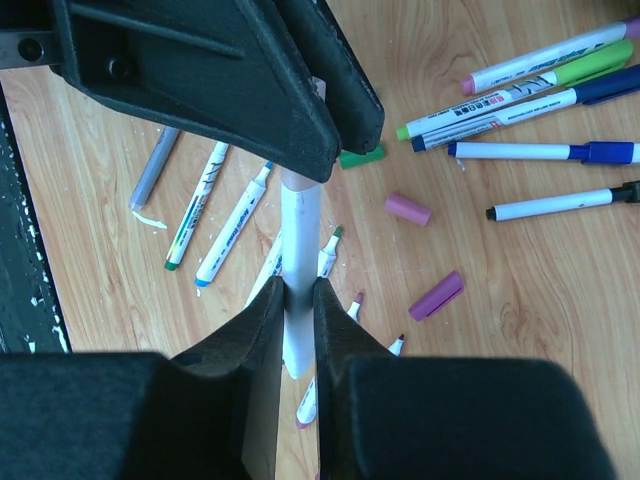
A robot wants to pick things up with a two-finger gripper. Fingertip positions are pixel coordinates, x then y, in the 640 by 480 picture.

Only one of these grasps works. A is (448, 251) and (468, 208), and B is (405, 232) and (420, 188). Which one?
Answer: B

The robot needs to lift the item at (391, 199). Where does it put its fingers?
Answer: [[372, 186], [444, 230]]

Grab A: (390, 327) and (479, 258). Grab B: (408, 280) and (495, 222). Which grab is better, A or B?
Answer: A

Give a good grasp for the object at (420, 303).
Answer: [[402, 326], [473, 267]]

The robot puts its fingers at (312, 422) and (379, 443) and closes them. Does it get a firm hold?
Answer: No

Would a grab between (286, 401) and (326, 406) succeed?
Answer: Yes

